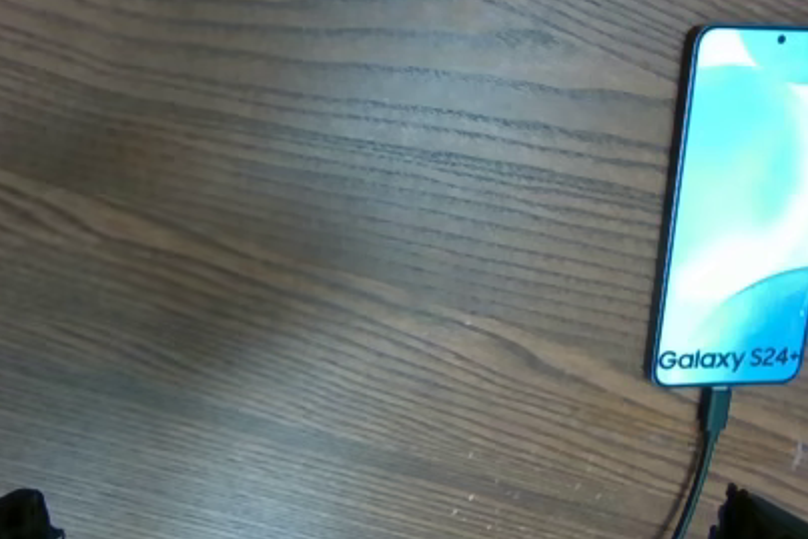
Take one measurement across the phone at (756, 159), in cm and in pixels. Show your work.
Real span: about 15.7 cm
Edge pixels: (716, 384), (781, 26)
Span in the image = sqrt((781 - 716)^2 + (384 - 26)^2) = 364 px
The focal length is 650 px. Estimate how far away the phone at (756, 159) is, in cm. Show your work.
Depth = focal length * real span / span in the image = 650 * 15.7 / 364 = 28.0 cm
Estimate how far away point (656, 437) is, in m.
0.32
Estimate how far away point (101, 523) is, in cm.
29.1
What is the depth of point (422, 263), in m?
0.28
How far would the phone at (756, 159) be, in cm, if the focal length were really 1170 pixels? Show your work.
Depth = focal length * real span / span in the image = 1170 * 15.7 / 364 = 50.5 cm
